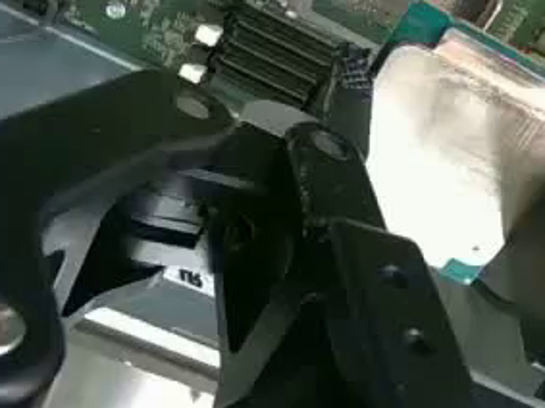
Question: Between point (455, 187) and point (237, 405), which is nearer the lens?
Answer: point (237, 405)

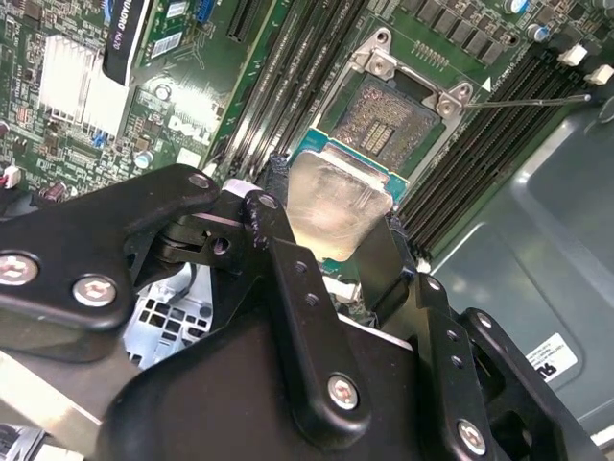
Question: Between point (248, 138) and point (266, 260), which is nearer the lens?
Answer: point (266, 260)

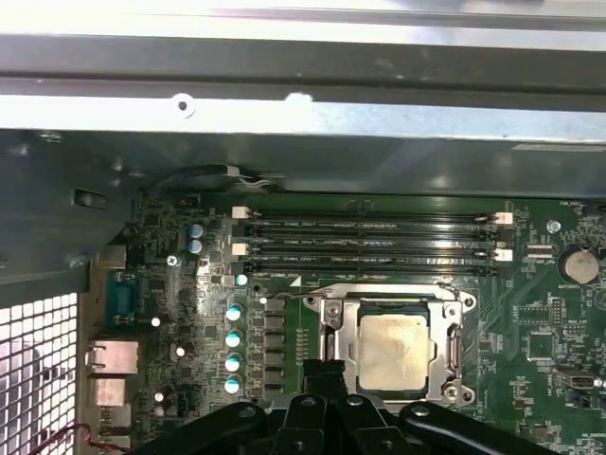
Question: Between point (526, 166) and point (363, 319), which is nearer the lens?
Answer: point (526, 166)

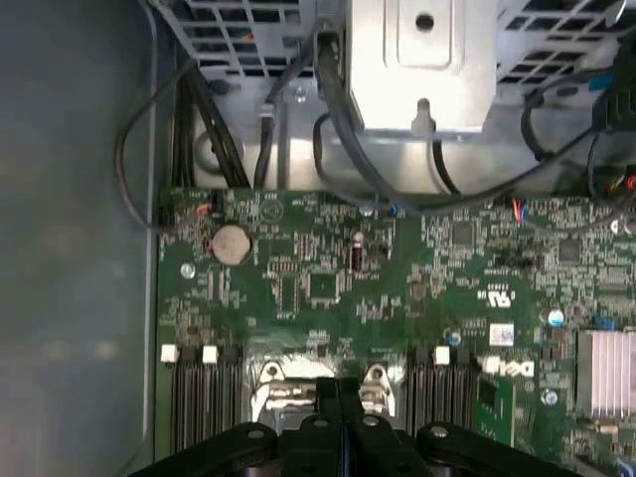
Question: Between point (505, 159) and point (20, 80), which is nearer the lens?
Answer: point (20, 80)

